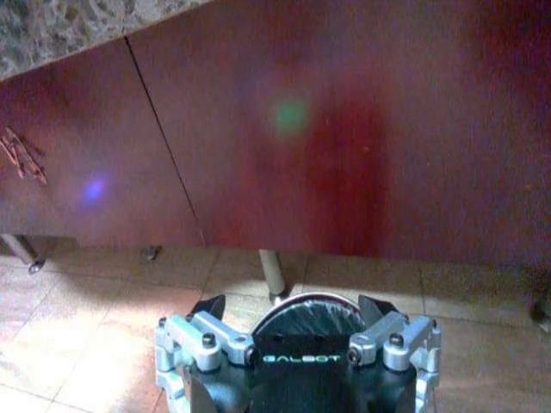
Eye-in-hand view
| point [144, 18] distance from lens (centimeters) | 34.0 |
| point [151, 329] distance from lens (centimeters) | 84.6 |
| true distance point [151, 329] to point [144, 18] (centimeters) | 71.0 |
